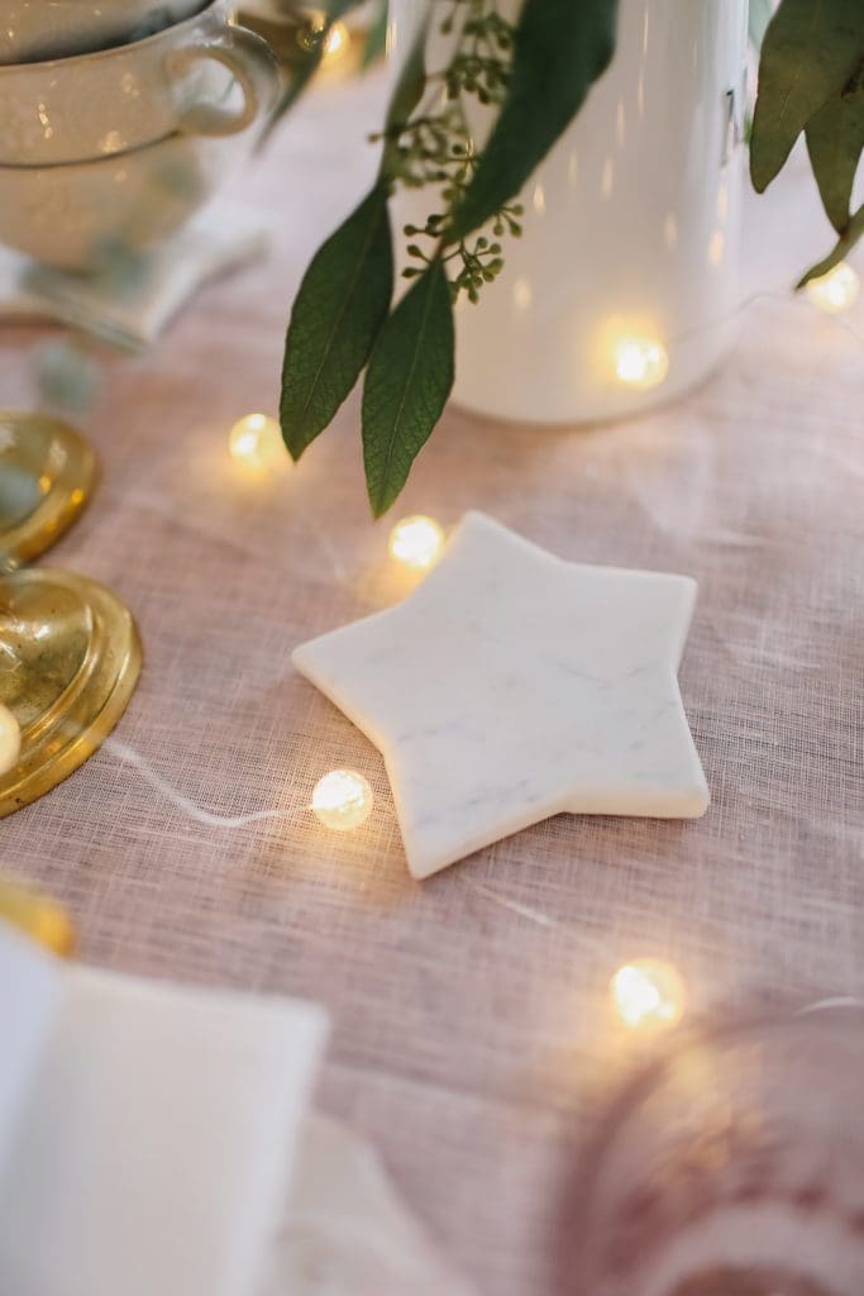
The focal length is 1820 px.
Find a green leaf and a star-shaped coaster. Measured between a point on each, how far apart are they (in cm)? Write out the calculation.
Green leaf: at (337, 320), depth ≈ 50.5 cm
Star-shaped coaster: at (518, 692), depth ≈ 50.3 cm
Offset across the image ≈ 11.4 cm
Depth offset = 50.5 − 50.3 = 0.2 cm
Straight-line distance = √(offset across the image² + depth offset²) = √(11.4² + 0.2²) = 11.4 cm
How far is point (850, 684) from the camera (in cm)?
51.3
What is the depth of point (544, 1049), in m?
0.444
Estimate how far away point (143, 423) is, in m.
0.620
